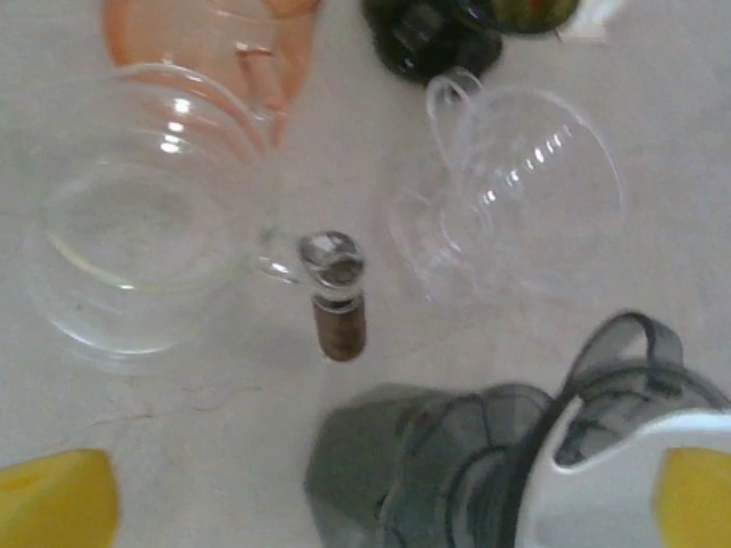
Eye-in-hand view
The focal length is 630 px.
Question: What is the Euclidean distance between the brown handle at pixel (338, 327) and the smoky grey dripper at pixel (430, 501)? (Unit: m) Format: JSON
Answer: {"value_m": 0.073}

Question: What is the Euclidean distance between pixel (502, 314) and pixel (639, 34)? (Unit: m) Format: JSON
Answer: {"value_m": 0.270}

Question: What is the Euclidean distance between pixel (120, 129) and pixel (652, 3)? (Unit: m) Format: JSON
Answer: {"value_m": 0.423}

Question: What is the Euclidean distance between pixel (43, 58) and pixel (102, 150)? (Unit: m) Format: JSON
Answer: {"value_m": 0.052}

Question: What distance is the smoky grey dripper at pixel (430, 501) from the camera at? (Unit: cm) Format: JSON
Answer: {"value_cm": 22.1}

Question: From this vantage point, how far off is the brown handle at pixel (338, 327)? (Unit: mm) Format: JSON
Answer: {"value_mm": 249}

